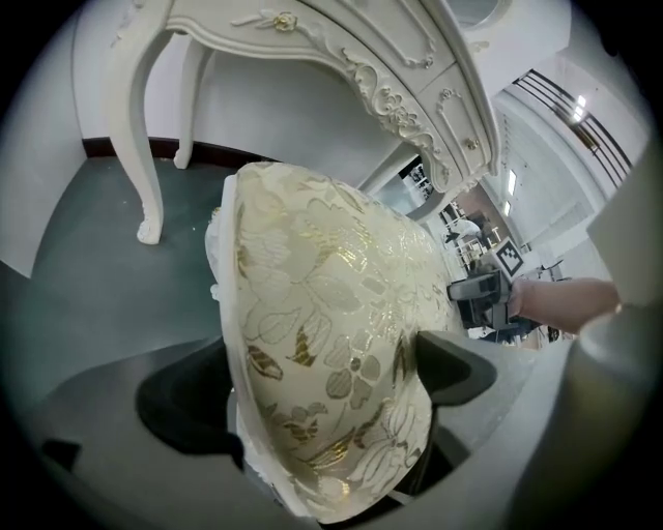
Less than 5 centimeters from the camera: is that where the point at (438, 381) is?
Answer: no
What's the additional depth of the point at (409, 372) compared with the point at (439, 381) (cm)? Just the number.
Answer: 2.7
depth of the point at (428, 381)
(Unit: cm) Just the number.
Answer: 7.2
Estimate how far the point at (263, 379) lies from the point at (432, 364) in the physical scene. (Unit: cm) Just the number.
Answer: 8.9
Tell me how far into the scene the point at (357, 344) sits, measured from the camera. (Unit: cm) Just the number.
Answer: 7.8
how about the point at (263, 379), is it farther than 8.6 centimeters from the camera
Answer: no
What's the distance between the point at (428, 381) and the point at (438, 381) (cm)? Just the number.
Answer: 1.2
